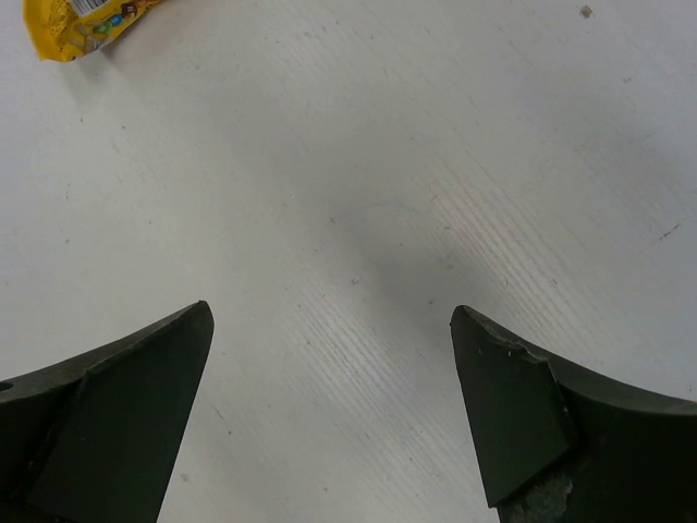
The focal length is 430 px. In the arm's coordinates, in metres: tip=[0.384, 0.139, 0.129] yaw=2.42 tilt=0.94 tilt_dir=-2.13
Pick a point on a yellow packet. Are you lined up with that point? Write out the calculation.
Yellow packet: at (69, 29)
Where the gripper would land if lowered vertically: (378, 303)
Error right in the picture ≈ -0.191 m
Error up in the picture ≈ 0.169 m
Picture right, in the arm's axes = (cos(yaw), sin(yaw)) = (cos(2.42), sin(2.42)) = (-0.751, 0.661)
Picture up, in the arm's axes = (-sin(yaw), cos(yaw)) = (-0.661, -0.751)
Move = error right * picture right + error up * picture up = -0.191 * (-0.751, 0.661) + 0.169 * (-0.661, -0.751) = (0.032, -0.253) m
Target = tip + move = (0.384, 0.139) + (0.032, -0.253) = (0.416, -0.114) m
Length of the move = sqrt(0.032^2 + (-0.253)^2) = 0.255 m
Lined up (within 0.02 m)? 0.255 >= 0.02, so no
